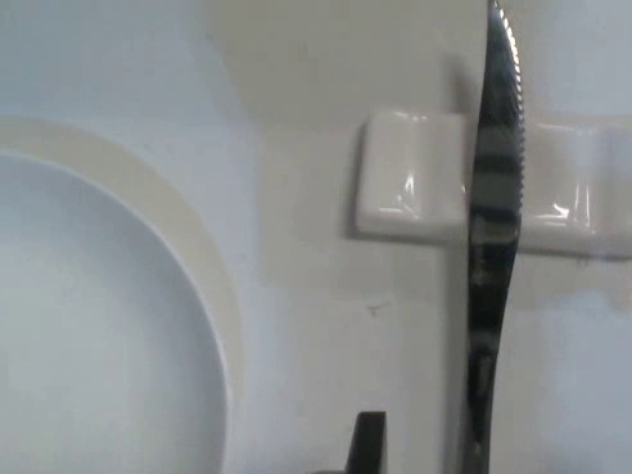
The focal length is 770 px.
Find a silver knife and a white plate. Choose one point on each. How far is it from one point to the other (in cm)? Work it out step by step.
Silver knife: pixel (493, 193), depth ~ 25.9 cm
White plate: pixel (102, 384), depth ~ 27.0 cm
Difference across the image ~ 14.9 cm
Depth difference = 27.0 - 25.9 = 1.1 cm
Straight-line distance = sqrt(difference across the image**2 + depth difference**2) = sqrt(14.9**2 + 1.1**2) = 14.9 cm
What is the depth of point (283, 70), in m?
0.286
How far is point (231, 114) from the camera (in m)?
0.285
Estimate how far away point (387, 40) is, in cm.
28.7
